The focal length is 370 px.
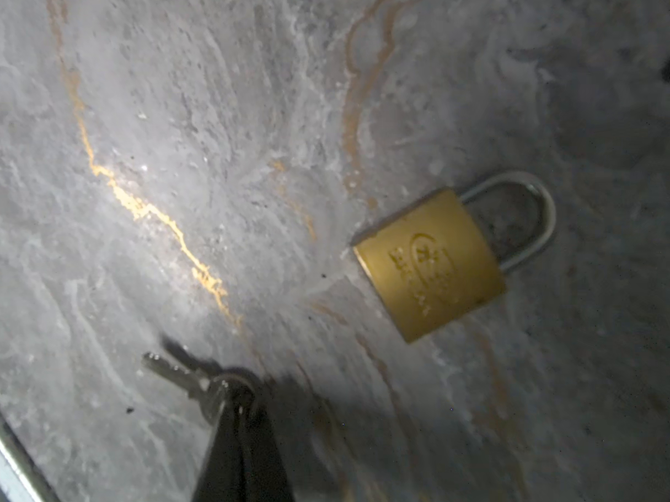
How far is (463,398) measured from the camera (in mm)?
105

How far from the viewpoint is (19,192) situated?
8.6cm

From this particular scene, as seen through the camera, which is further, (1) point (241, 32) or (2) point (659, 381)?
(2) point (659, 381)

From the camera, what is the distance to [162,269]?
9.3cm

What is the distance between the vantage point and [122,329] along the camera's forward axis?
9.5 centimetres

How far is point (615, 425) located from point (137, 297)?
120 millimetres

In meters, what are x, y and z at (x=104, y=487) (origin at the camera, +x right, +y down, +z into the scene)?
(-0.067, 0.065, 0.102)

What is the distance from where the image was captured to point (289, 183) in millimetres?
93

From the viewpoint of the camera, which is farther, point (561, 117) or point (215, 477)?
point (561, 117)

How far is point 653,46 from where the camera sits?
0.096 metres

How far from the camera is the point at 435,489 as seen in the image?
0.108m

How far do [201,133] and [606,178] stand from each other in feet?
0.310

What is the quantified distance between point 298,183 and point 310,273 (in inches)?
0.86

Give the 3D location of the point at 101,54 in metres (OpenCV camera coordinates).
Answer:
(-0.062, -0.049, 0.083)

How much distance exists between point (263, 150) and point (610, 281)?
0.277 feet

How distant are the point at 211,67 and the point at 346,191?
0.045 m

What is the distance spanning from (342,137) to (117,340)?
3.15 inches

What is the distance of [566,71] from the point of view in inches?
3.75

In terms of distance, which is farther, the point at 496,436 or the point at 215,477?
the point at 496,436

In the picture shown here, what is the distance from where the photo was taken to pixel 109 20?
82 millimetres

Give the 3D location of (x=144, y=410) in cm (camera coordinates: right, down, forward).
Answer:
(-5.4, 4.2, 9.9)
